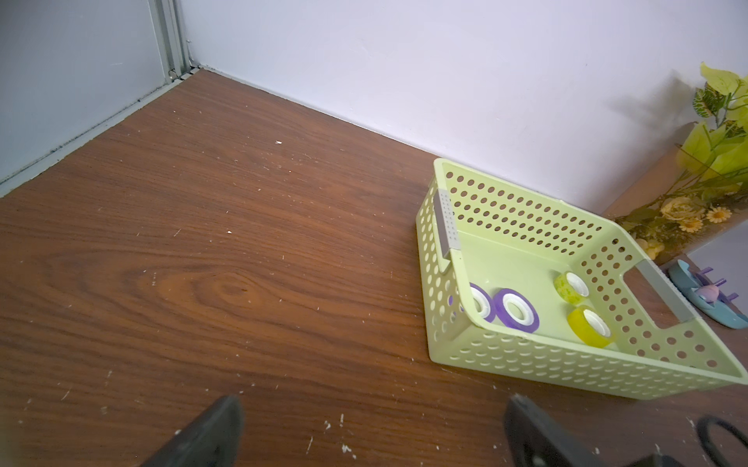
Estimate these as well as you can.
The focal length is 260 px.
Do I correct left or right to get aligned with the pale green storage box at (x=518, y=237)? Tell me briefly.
Easy: right.
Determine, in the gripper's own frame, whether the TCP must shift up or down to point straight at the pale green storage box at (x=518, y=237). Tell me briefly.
Shift down.
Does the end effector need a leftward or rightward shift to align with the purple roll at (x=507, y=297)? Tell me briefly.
From what I can see, right.
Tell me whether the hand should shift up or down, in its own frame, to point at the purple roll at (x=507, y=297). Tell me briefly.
The gripper should go down.
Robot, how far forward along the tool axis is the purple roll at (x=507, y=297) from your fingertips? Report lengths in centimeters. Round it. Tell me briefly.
Approx. 19 cm.
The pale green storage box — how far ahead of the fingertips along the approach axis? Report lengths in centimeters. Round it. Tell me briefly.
It's 29 cm.
